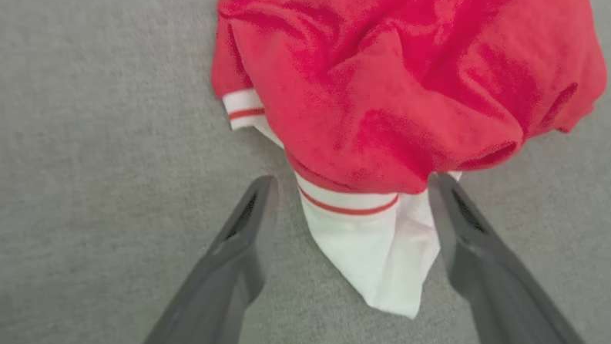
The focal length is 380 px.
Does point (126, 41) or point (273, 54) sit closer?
point (273, 54)

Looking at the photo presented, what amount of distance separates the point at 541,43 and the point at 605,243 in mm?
138

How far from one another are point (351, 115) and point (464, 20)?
0.297ft

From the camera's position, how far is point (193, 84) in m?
0.205

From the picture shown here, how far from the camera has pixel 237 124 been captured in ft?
0.642

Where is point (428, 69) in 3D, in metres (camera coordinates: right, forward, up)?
(0.061, 0.180, 0.051)

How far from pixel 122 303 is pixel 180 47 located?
0.128 m

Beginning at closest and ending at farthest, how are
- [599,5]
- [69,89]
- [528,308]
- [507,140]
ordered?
[528,308], [507,140], [69,89], [599,5]

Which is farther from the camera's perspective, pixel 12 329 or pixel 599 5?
pixel 599 5

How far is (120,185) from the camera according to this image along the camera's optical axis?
18.5 centimetres

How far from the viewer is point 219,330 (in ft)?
0.230

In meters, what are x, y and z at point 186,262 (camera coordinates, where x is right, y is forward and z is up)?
(-0.052, 0.180, -0.039)

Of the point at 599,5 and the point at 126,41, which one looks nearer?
the point at 126,41

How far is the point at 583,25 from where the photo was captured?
0.581ft

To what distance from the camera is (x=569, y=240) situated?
0.213 m

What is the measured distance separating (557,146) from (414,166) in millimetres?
146

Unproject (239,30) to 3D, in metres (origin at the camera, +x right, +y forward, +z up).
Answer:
(-0.034, 0.193, 0.072)

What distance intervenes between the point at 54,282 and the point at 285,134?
112 mm

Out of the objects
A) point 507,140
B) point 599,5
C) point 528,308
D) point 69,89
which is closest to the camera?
point 528,308

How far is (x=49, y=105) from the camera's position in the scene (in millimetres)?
192

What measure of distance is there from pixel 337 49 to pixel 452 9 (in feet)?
0.211

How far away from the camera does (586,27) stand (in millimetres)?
178

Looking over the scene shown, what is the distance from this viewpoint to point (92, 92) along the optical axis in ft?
0.647
